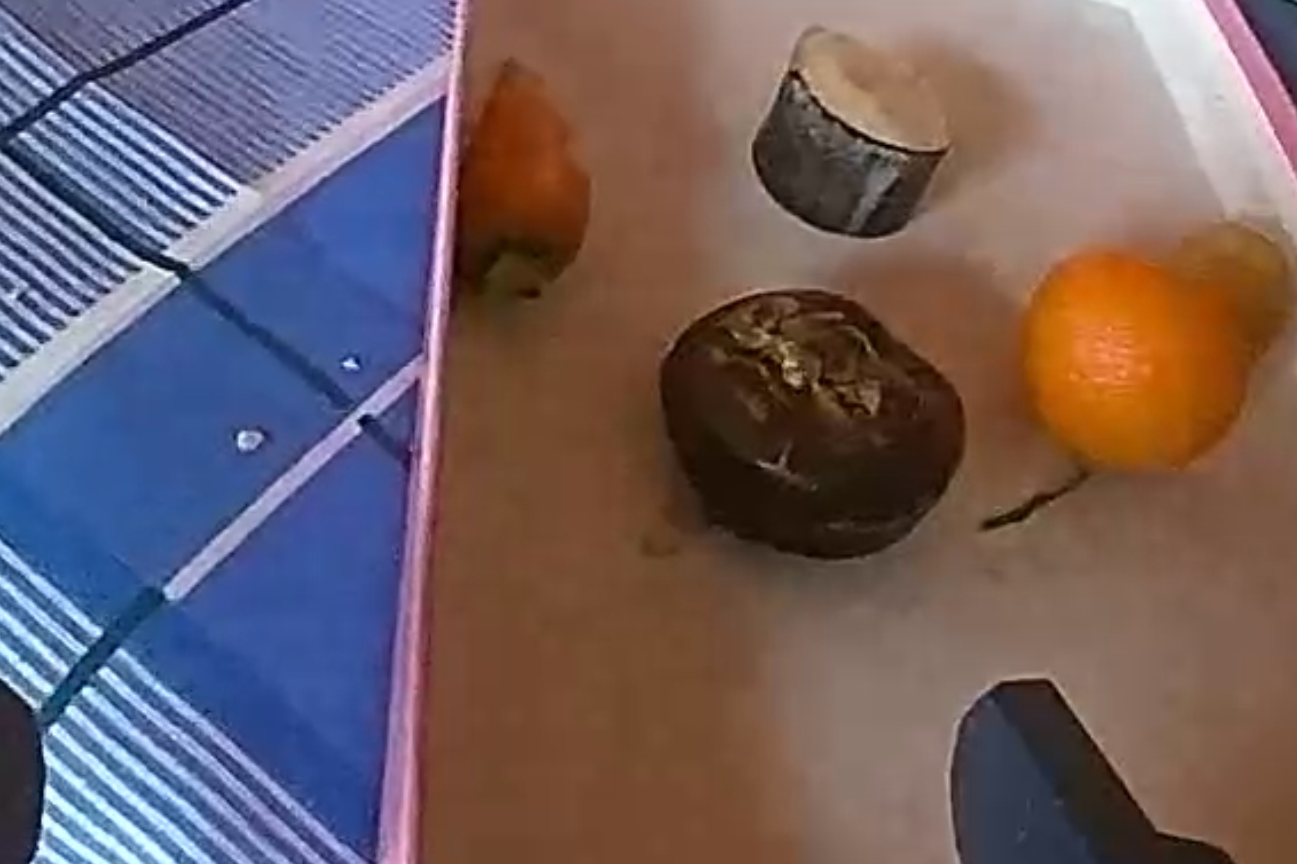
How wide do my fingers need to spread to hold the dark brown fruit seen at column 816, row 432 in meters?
0.043

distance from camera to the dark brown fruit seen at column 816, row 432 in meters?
0.189

